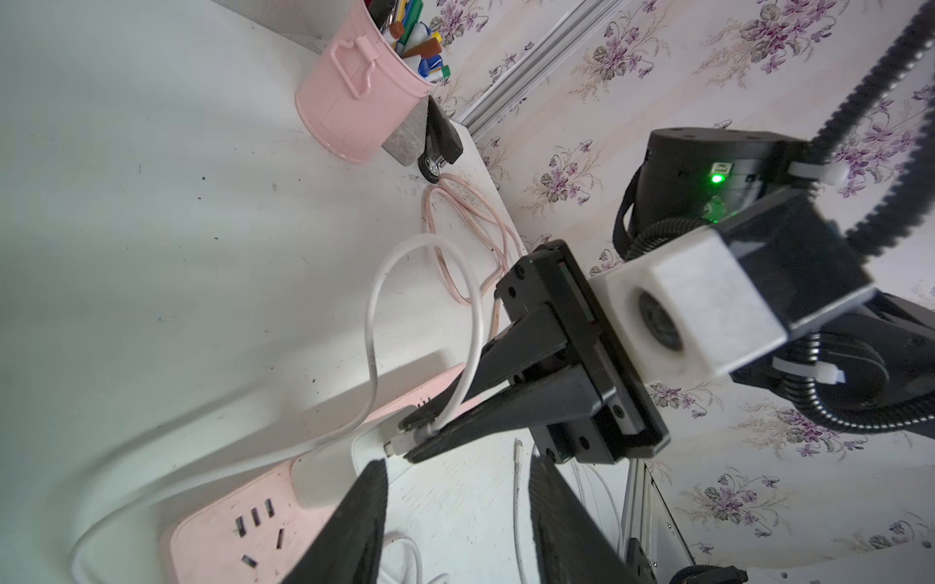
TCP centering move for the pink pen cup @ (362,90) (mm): 89 left, 103 up
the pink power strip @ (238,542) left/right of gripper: left
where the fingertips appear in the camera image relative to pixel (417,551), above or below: above
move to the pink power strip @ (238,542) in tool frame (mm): 99 left, 72 down, 20 forward
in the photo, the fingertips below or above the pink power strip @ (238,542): above
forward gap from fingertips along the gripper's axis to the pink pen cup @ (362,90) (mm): 274
